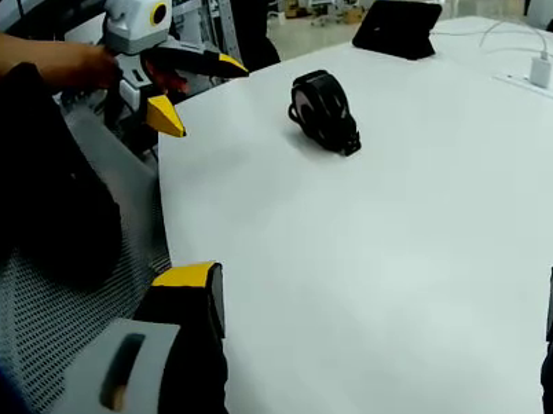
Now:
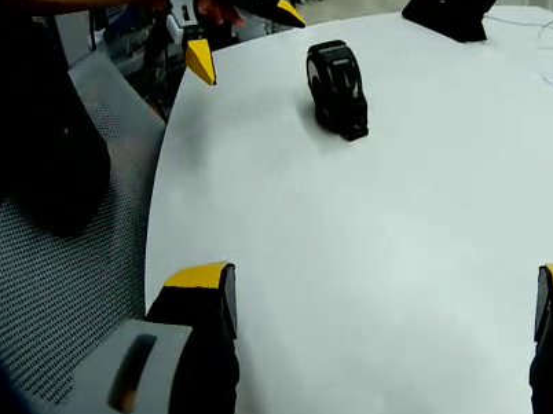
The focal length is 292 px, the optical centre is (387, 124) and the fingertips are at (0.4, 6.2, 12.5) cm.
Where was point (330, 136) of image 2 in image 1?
[327, 155]
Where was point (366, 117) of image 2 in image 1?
[357, 133]
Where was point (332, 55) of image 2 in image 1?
[319, 83]
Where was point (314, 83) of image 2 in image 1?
[303, 111]
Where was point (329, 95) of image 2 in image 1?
[323, 118]
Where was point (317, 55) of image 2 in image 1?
[305, 85]
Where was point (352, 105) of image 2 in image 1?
[343, 124]
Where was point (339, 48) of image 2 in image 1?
[323, 76]
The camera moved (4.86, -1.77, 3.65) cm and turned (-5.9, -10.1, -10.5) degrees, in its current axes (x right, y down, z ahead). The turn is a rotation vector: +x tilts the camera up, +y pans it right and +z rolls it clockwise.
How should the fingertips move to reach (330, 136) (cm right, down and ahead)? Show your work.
Same point in image 1: (327, 155)
Lens distortion: small
With the camera's turn undone = (327, 155) rotated by (5.9, 10.1, 10.5) degrees = (377, 118)
Disparity in x = 377 - 330 = 47 px
Pixels from centre = 377 - 387 = -10 px
Depth = (focal length * move right - pixels from centre * move ahead) / disparity = (292 * 4.86 - (-10) * 3.65) / 47 = (1419.12 - (-36.5)) / 47 = 1455.62 / 47 = 31.0 cm
Right of the camera = (x - centre x) * depth / focal length = (330 - 387) * 31.0 / 292 = -6.1 cm
Down from the camera = (y - centre y) * depth / focal length = (136 - 124) * 31.0 / 292 = 1.3 cm
Offset = (right, down, depth) - fingertips = (-6.1, 1.3, 31.0) - (0.4, 6.2, 12.5) = (-6.5, -4.9, 18.5) cm
Between the fingers? no
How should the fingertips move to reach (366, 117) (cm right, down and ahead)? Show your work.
Same point in image 1: (357, 133)
Lens distortion: small
With the camera's turn undone = (357, 133) rotated by (5.9, 10.1, 10.5) degrees = (410, 102)
Disparity in x = 410 - 366 = 44 px
Pixels from centre = 410 - 387 = 23 px
Depth = (focal length * move right - pixels from centre * move ahead) / disparity = (292 * 4.86 - 23 * 3.65) / 44 = (1419.12 - 83.95) / 44 = 1335.17 / 44 = 30.3 cm
Right of the camera = (x - centre x) * depth / focal length = (366 - 387) * 30.3 / 292 = -2.2 cm
Down from the camera = (y - centre y) * depth / focal length = (117 - 124) * 30.3 / 292 = -0.7 cm
Offset = (right, down, depth) - fingertips = (-2.2, -0.7, 30.3) - (0.4, 6.2, 12.5) = (-2.6, -6.9, 17.8) cm
Between the fingers? no
